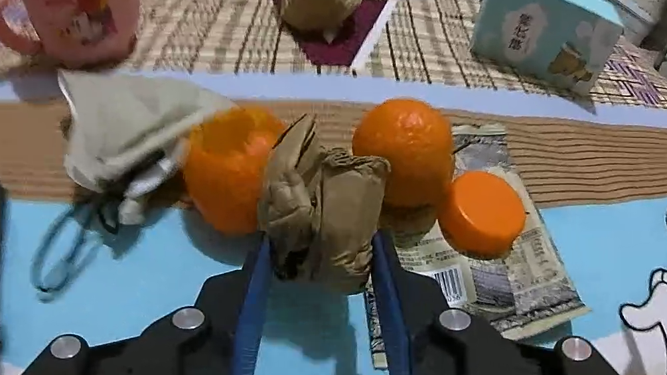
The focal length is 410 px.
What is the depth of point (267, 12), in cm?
29.6
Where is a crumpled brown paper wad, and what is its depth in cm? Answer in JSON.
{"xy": [324, 205], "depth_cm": 11.6}
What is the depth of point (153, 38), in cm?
25.6
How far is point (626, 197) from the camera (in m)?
0.208
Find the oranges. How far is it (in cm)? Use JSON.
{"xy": [407, 152], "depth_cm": 15.8}
